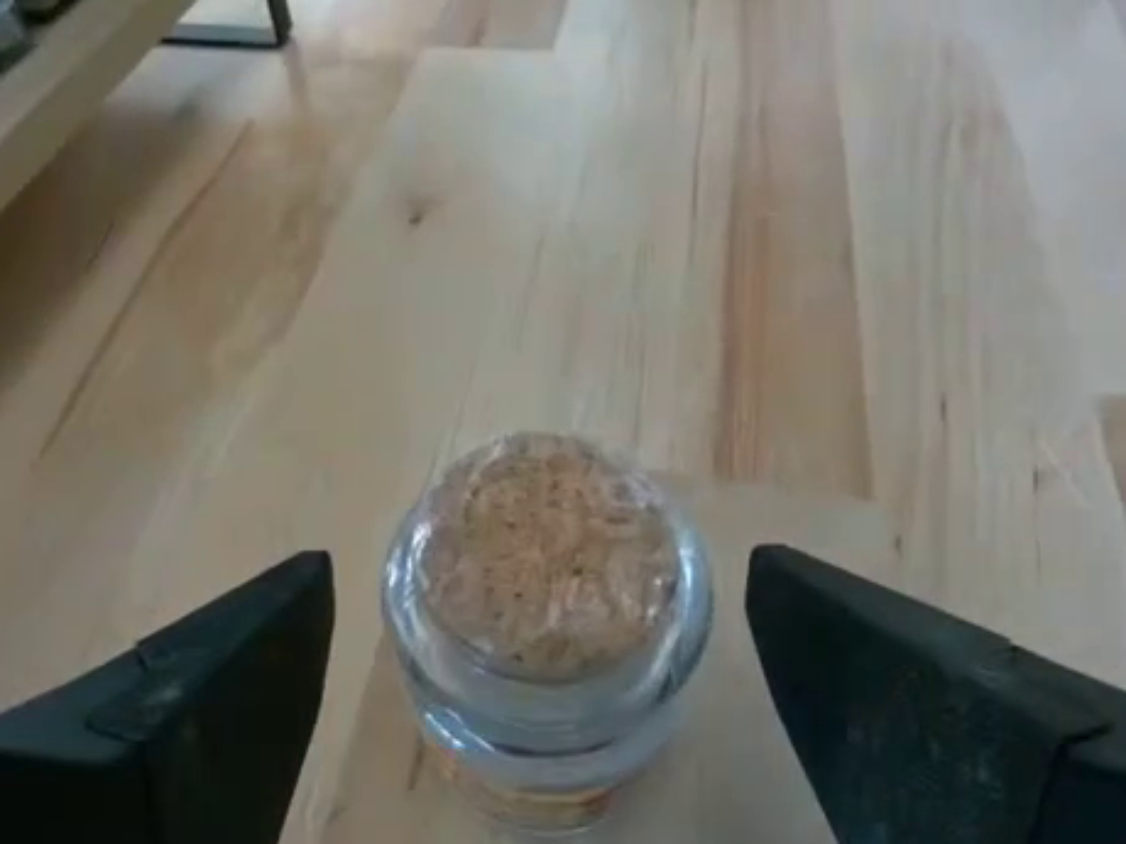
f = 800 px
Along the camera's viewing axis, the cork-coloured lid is 8 centimetres out.
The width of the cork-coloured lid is 3 centimetres.
